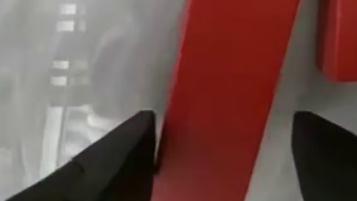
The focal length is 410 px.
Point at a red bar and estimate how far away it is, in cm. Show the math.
Pixel: (228, 71)
Edge pixels: (174, 69), (275, 90)
Size in the image = √((275 - 174)² + (90 - 69)²) = 103 px
True size ≈ 2.4 cm
Depth = focal length × true size / size in the image = 410 × 2.4 / 103 = 9.6 cm
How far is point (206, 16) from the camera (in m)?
0.090
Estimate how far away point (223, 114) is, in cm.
9.7
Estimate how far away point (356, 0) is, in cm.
9.1
